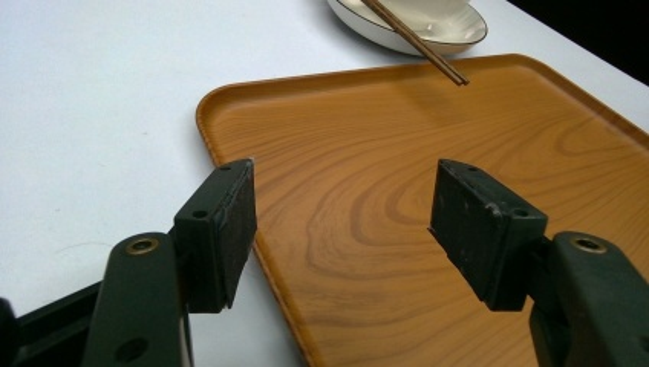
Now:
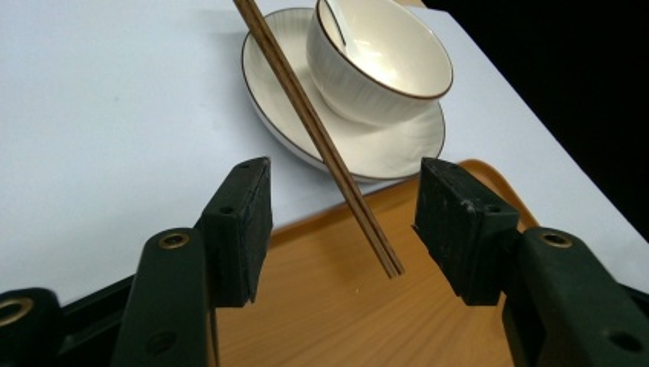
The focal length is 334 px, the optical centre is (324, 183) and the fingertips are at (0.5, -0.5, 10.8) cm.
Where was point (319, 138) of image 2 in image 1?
[388, 16]
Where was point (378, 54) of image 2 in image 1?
out of view
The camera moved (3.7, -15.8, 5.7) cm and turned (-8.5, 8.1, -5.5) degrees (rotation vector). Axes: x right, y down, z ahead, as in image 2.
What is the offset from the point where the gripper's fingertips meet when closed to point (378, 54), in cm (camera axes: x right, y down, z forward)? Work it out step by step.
Match in image 1: out of view, so can't triangulate
Estimated depth ~ 27.6 cm
Right of the camera = (x - centre x) * depth / focal length = (378 - 324) * 27.6 / 334 = 4.5 cm
Down from the camera = (y - centre y) * depth / focal length = (54 - 183) * 27.6 / 334 = -10.7 cm
From the fingertips = (right, down, depth) - fingertips = (4.5, -10.7, 27.6) - (0.5, -0.5, 10.8) = (4.0, -10.2, 16.8) cm
Between the fingers? no
